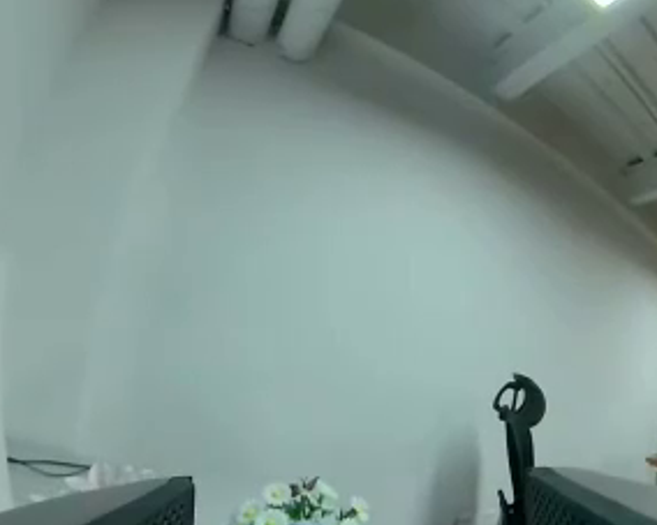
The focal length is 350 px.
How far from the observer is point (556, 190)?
195.7cm

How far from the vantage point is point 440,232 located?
1.532 m

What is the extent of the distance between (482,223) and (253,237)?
1.113 m

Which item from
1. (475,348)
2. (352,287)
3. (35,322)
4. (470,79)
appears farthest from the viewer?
(470,79)

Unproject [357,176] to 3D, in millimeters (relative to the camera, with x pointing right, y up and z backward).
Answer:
(118, 357, -1432)

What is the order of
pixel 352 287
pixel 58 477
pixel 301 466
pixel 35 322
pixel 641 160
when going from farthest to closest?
pixel 641 160 → pixel 352 287 → pixel 301 466 → pixel 35 322 → pixel 58 477

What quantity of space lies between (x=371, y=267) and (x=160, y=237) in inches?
30.65

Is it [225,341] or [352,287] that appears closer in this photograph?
[225,341]

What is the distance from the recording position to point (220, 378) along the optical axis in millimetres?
1091

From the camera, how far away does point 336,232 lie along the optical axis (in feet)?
4.423

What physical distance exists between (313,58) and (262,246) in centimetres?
91.5

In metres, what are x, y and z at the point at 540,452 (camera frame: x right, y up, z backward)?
(1.128, -1.008, -1.513)

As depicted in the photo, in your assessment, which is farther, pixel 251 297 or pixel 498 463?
pixel 498 463

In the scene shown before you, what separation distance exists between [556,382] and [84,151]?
2.328 meters

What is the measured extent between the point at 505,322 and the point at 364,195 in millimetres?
935

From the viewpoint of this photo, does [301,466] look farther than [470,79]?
No

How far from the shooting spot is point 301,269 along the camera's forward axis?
126.8cm

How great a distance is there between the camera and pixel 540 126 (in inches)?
73.62

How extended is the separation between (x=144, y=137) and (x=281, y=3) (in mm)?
941

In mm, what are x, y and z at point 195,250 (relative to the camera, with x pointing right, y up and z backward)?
(-450, 43, -1152)

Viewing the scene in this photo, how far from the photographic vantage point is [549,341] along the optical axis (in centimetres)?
168.1

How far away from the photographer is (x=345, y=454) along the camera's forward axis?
1173 mm

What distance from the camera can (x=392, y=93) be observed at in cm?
159.9
